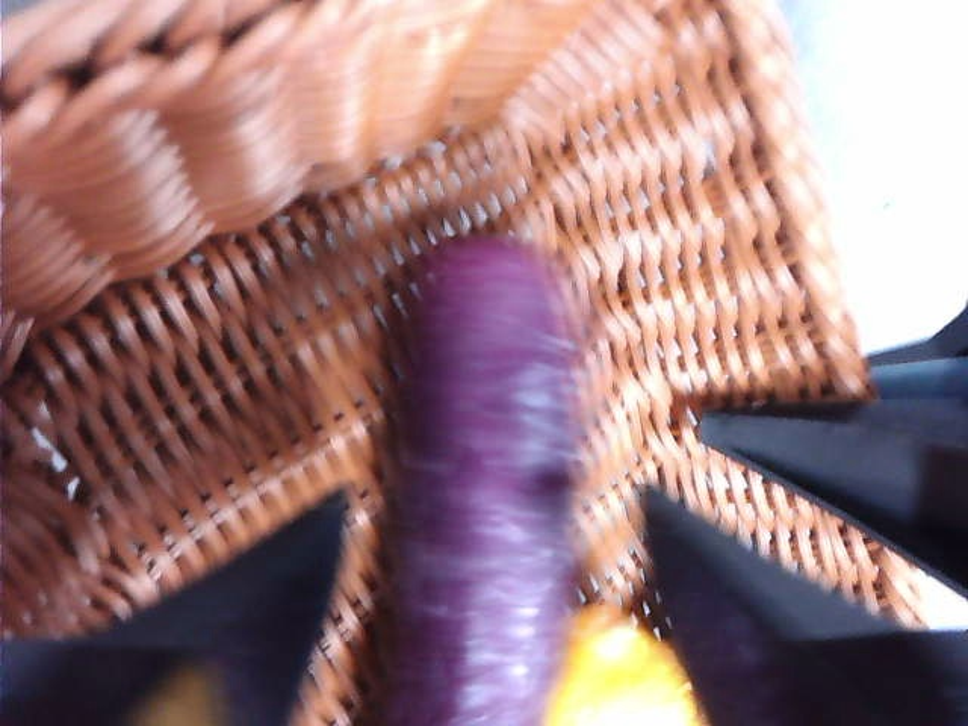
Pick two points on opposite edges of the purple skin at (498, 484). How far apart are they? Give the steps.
Actual span ≈ 3.4 cm
Endpoints: (403, 479), (569, 489)
Span in pixels = sqrt((569 - 403)^2 + (489 - 479)^2) = 166 px
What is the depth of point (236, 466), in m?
0.166
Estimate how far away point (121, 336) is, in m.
0.159
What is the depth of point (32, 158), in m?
0.117
